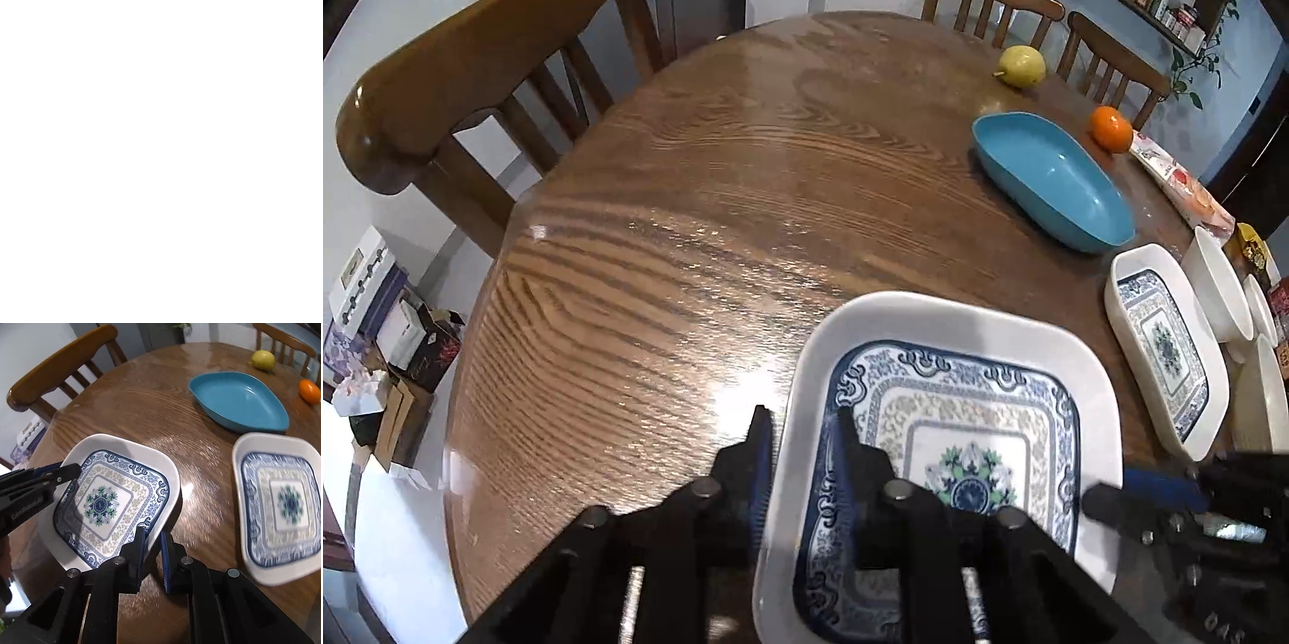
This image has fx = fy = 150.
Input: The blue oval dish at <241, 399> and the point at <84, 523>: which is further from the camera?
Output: Of the blue oval dish at <241, 399> and the point at <84, 523>, the more distant from the viewpoint is the blue oval dish at <241, 399>.
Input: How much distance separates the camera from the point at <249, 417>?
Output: The estimated depth of the point at <249, 417> from the camera is 7.0 inches.
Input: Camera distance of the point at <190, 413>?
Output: The point at <190, 413> sits 7.7 inches from the camera.
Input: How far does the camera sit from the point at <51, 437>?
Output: The point at <51, 437> has a depth from the camera of 9.6 inches.
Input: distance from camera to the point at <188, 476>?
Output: The picture puts the point at <188, 476> at a depth of 6.3 inches.
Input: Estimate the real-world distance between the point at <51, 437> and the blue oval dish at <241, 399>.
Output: Going straight from the point at <51, 437> to the blue oval dish at <241, 399> covers 14.0 inches.
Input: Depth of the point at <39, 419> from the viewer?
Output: The point at <39, 419> sits 37.9 inches from the camera.
